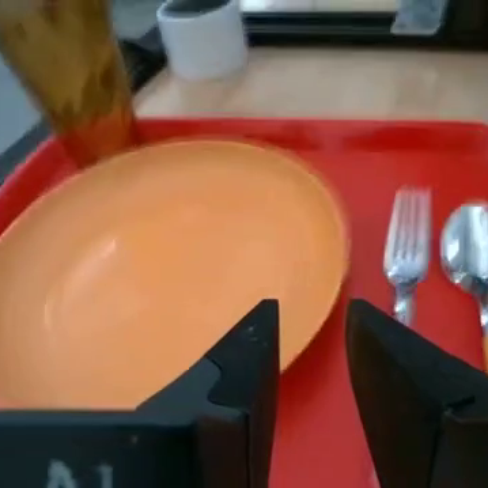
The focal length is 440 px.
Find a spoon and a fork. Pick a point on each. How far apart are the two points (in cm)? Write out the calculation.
Spoon: at (480, 272), depth ~ 27.0 cm
Fork: at (408, 252), depth ~ 29.7 cm
Offset in the image plane ~ 3.8 cm
Depth offset = 29.7 - 27.0 = 2.7 cm
Distance = sqrt(offset in the image plane**2 + depth offset**2) = sqrt(3.8**2 + 2.7**2) = 4.7 cm
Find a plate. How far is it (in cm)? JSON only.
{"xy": [157, 272], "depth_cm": 32.5}
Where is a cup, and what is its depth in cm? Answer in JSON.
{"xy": [68, 75], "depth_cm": 33.0}
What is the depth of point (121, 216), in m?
0.364
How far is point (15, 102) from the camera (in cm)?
257.6
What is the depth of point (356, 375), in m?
0.094
